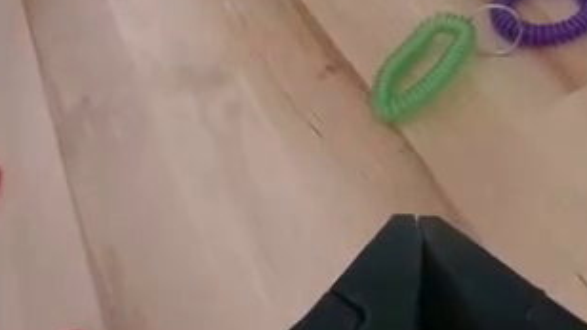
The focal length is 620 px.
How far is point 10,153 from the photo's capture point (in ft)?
1.012

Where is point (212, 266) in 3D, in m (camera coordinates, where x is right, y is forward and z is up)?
(-0.031, 0.247, -0.039)

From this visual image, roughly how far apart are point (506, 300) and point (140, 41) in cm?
29.6

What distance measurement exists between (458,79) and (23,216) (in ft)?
0.657

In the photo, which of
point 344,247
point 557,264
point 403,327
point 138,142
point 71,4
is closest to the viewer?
point 403,327

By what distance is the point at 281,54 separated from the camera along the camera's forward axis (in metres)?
0.304

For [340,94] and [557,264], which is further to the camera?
[340,94]

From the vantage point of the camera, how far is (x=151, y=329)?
9.40 inches

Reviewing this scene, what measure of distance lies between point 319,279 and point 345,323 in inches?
6.61

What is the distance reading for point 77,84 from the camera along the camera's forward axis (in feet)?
1.070

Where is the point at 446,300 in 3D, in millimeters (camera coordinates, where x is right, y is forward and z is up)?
(20, 79, -17)

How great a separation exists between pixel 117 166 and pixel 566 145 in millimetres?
195

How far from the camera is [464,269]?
0.080 m

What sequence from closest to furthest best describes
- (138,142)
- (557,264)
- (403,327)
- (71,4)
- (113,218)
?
(403,327)
(557,264)
(113,218)
(138,142)
(71,4)

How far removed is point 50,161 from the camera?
0.984ft

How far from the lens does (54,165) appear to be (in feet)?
0.977

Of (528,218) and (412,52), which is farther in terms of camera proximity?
(412,52)

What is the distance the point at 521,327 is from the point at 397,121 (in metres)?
0.205

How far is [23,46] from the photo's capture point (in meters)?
0.354

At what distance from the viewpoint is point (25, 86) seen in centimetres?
33.4

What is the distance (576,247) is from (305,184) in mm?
108

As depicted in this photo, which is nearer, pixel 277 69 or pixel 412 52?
pixel 412 52

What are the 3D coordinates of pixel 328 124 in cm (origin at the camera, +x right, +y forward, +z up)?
(1.6, 27.3, 1.8)
